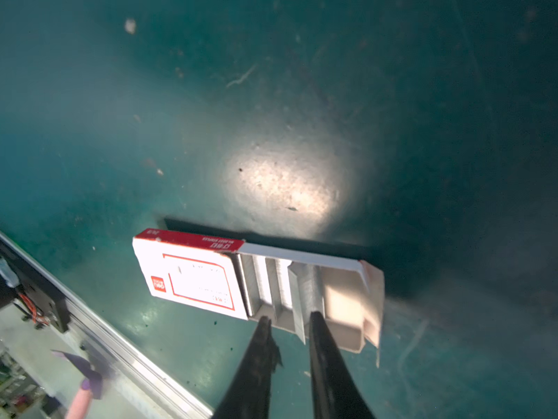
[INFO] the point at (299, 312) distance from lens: 109 mm
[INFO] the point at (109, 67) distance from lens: 114 mm
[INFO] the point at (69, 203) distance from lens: 191 mm
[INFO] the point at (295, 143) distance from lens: 88 mm
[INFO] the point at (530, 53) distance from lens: 52 mm
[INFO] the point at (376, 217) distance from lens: 85 mm
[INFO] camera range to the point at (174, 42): 93 mm
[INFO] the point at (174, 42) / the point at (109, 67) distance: 47 mm
